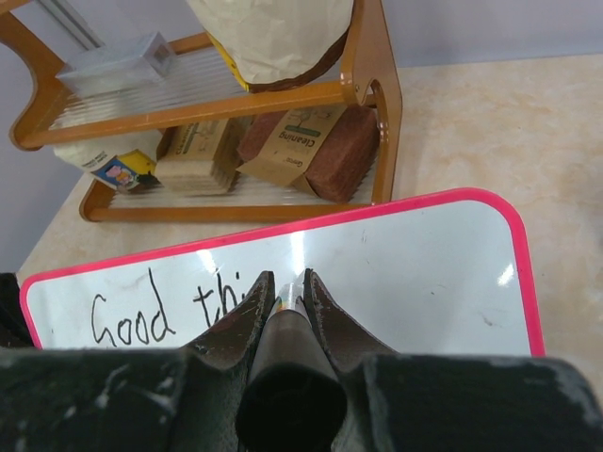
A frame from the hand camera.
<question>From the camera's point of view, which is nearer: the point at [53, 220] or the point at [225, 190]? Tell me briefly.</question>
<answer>The point at [225, 190], by the look of it.</answer>
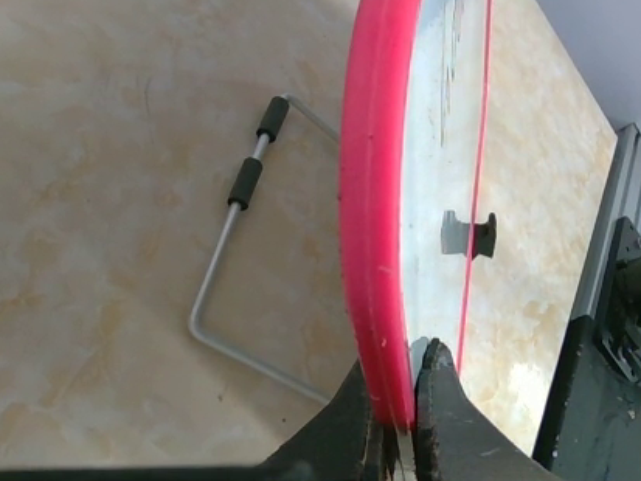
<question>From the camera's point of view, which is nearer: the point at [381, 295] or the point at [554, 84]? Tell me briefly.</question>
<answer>The point at [381, 295], by the look of it.</answer>
